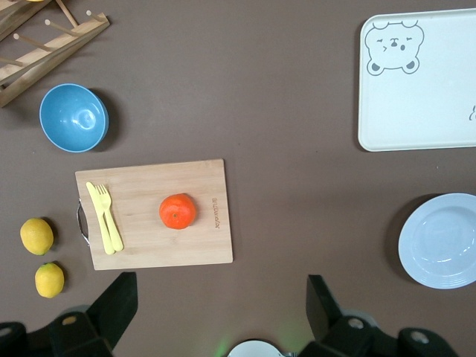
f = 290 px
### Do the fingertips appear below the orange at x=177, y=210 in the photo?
yes

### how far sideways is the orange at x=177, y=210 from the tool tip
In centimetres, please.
left: 11.7

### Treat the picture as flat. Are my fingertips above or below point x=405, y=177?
below

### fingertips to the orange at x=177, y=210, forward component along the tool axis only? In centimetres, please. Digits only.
41.6

